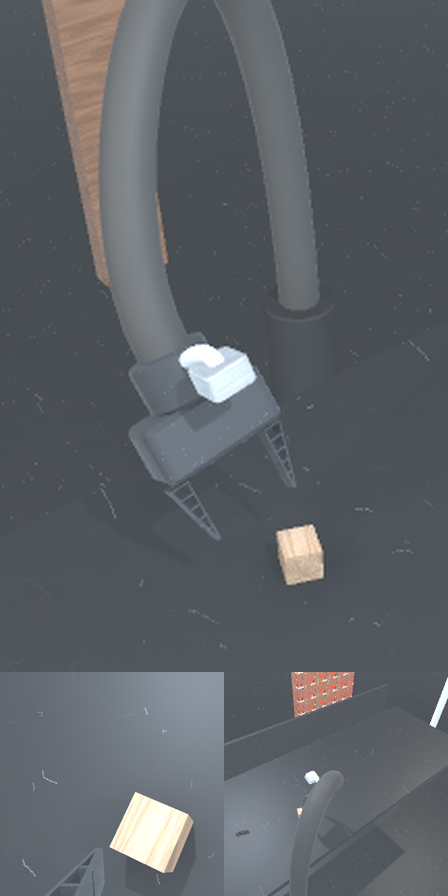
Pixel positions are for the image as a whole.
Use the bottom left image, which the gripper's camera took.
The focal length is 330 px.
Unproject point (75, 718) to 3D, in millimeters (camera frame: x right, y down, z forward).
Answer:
(-28, -51, 260)

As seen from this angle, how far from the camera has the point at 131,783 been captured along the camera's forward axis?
9.15 inches

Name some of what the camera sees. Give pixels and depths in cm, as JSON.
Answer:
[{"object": "block", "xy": [152, 833], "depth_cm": 18.5}]

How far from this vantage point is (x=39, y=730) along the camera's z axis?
26.7 cm

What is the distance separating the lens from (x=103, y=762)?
243mm

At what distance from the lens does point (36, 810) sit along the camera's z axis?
251 mm

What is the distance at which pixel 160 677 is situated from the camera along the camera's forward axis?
0.245 meters

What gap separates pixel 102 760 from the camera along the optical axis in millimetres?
244

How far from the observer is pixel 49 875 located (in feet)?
0.774

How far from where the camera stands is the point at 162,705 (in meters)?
0.239
